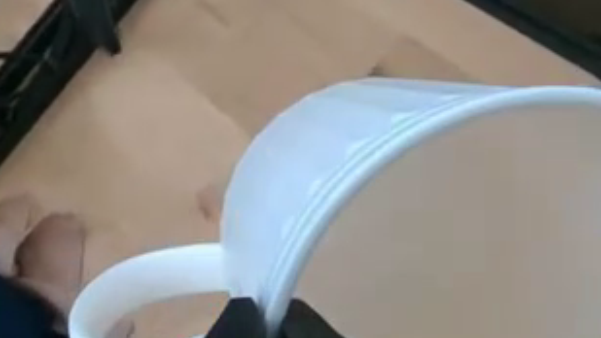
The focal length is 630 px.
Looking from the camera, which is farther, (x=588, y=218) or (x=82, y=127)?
(x=82, y=127)

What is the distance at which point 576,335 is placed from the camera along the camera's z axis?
0.162m

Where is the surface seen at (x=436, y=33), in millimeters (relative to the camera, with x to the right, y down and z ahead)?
(105, -106, 530)

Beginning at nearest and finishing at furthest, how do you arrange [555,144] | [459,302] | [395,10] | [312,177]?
1. [312,177]
2. [555,144]
3. [459,302]
4. [395,10]

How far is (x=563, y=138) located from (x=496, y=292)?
46 millimetres

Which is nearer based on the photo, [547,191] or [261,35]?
[547,191]

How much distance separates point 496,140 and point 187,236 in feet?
1.372

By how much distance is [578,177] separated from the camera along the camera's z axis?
0.491 feet

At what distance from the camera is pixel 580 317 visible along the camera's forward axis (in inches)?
6.34

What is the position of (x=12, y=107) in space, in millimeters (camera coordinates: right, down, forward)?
(-305, -66, 639)

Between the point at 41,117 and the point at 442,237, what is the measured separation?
577 mm

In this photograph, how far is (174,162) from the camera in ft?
1.868

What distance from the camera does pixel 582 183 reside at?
150 mm

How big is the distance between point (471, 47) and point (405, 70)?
0.167 feet

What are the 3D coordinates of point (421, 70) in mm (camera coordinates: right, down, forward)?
(92, -76, 523)

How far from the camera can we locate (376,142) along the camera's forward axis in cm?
10.3

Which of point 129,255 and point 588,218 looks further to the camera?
point 129,255

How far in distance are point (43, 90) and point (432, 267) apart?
56.9 cm

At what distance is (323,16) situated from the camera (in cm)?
57.2

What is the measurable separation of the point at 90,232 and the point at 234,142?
162mm

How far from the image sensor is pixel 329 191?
0.100 meters

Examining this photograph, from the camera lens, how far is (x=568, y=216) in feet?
0.512

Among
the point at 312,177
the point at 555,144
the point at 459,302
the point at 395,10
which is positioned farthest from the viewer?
the point at 395,10
